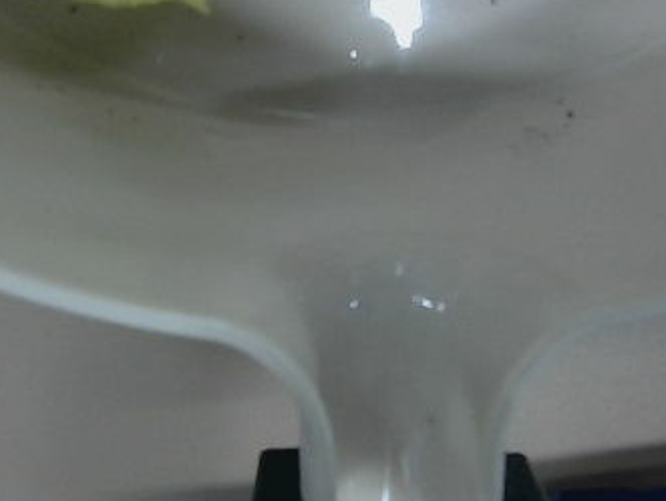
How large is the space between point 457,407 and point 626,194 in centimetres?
5.2

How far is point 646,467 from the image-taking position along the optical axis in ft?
0.838

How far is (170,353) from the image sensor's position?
219mm

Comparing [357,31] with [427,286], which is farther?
[357,31]

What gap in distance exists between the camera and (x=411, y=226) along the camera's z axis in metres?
0.166

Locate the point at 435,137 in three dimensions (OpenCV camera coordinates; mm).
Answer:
(20, -22, 184)

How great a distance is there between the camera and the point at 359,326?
150 mm

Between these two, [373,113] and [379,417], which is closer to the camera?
[379,417]

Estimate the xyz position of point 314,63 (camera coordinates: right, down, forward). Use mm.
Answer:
(-4, -37, 188)

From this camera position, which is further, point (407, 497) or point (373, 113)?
point (373, 113)

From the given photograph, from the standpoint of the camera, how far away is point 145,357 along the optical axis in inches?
8.63

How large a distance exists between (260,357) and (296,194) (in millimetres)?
39

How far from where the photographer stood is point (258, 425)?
0.764 ft

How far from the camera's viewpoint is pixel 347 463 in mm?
138

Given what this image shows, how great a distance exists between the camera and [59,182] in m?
0.158

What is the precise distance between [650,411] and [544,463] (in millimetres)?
31

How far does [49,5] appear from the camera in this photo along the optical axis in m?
0.174

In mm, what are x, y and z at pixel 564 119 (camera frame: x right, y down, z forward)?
(45, -25, 182)

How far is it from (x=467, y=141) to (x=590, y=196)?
28mm

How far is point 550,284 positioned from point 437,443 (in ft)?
0.109

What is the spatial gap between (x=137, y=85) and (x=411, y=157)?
0.055m
